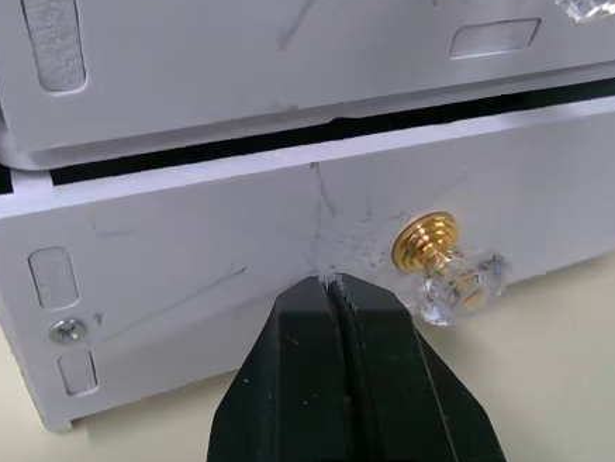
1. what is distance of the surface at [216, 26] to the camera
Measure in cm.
6.6
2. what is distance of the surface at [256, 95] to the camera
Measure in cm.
7.4
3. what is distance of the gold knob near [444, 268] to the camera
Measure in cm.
10.1
